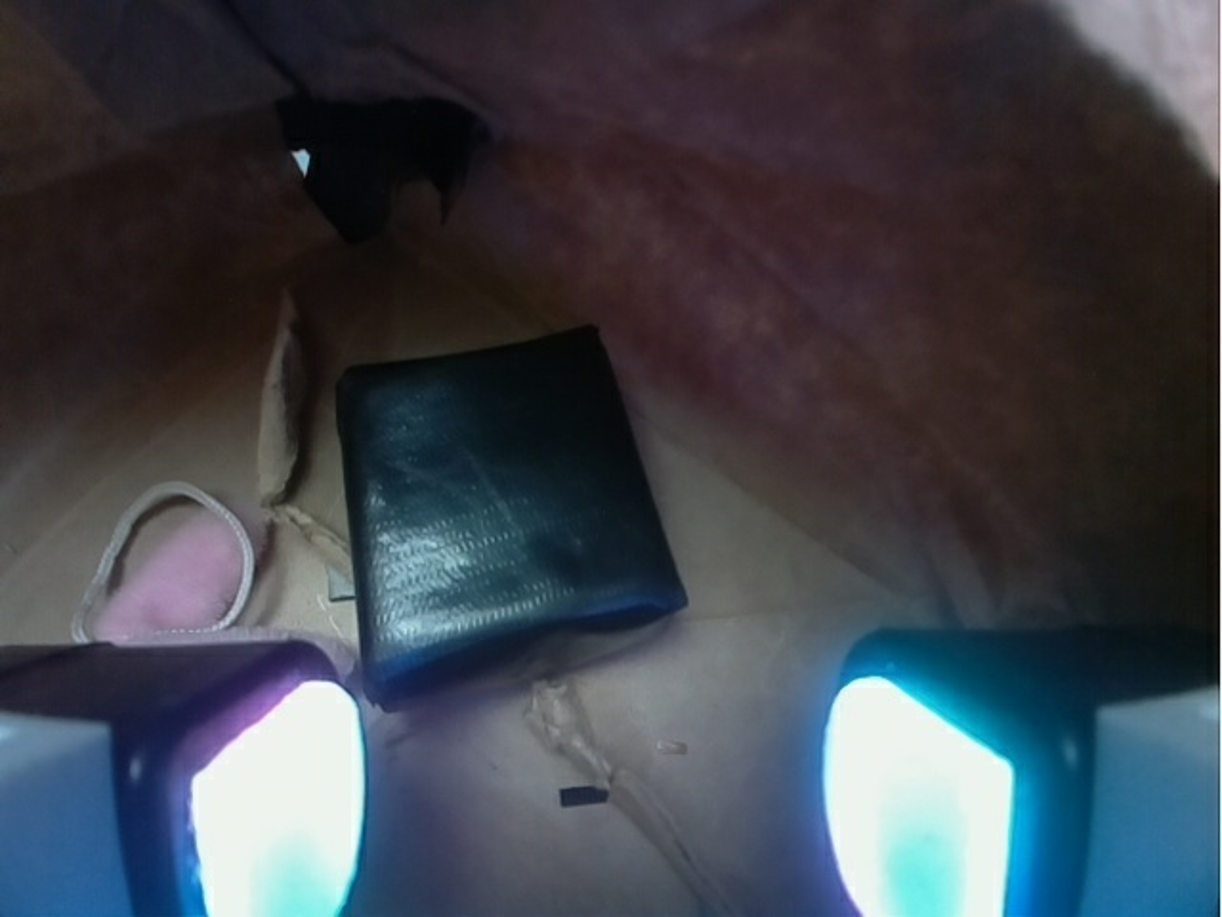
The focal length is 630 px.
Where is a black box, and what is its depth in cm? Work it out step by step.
Position in the image: (501, 501)
Edges: (351, 544), (638, 451)
Size in the image = √((638 - 351)² + (544 - 451)²) = 302 px
Physical size ≈ 4.3 cm
Depth = focal length × physical size / size in the image = 630 × 4.3 / 302 = 9.0 cm
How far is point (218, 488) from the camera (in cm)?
10.3
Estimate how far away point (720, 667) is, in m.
0.102
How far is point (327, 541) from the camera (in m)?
0.101
